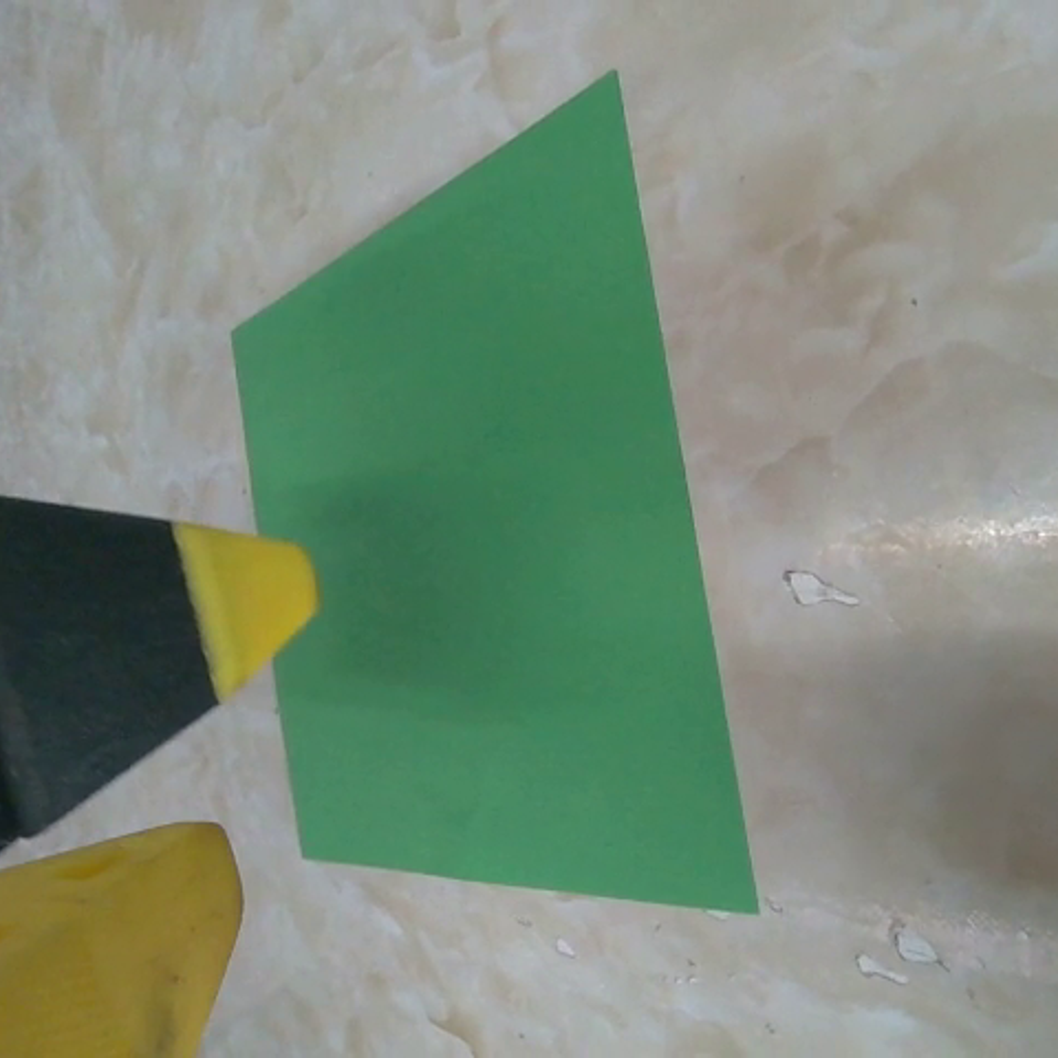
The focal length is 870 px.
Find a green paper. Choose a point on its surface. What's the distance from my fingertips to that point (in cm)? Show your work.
Where the fingertips would meet: at (665, 865), depth ≈ 9.3 cm
Green paper: at (499, 693), depth ≈ 24.0 cm
Forward = object depth − fingertip depth = 24.0 − 9.3 = 14.7 cm
Right of the fingertips ≈ -4.5 cm
Down from the fingertips ≈ 0.7 cm
Straight-line distance = √(forward² + right² + down²) = √(14.7² + (-4.5)² + 0.7²) = 15.4 cm
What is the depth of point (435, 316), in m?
0.248
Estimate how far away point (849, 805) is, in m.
0.175
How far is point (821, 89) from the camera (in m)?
0.171
